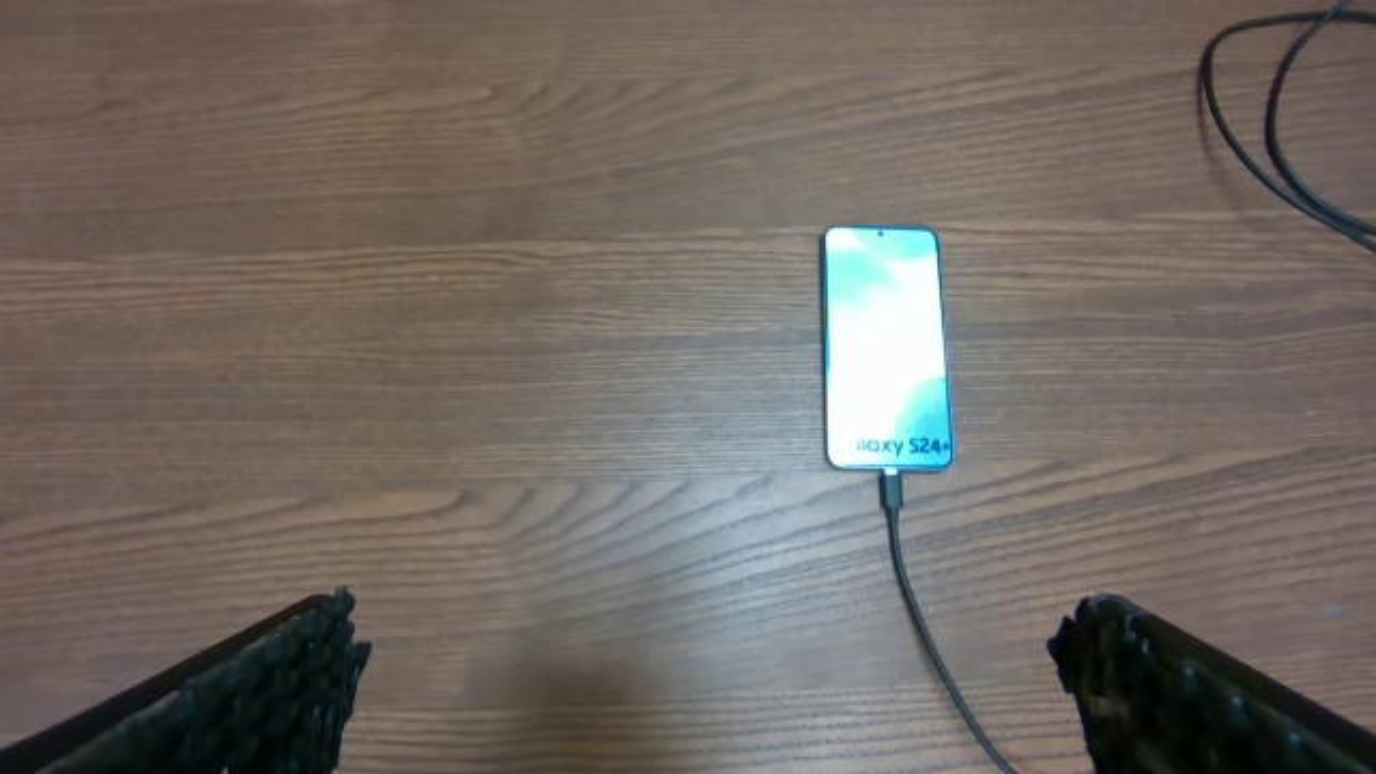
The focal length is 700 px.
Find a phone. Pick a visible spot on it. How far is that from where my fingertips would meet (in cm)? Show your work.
Where the fingertips would meet: at (683, 635), depth ≈ 9.5 cm
Phone: at (891, 431), depth ≈ 41.8 cm
Forward = object depth - fingertip depth = 41.8 - 9.5 = 32.3 cm
Right of the fingertips ≈ 12.1 cm
Down from the fingertips ≈ -0.8 cm
Distance = √(forward² + right² + down²) = √(32.3² + 12.1² + (-0.8)²) = 34.5 cm
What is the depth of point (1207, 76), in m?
0.50
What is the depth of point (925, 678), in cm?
39.0
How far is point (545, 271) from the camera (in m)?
0.45
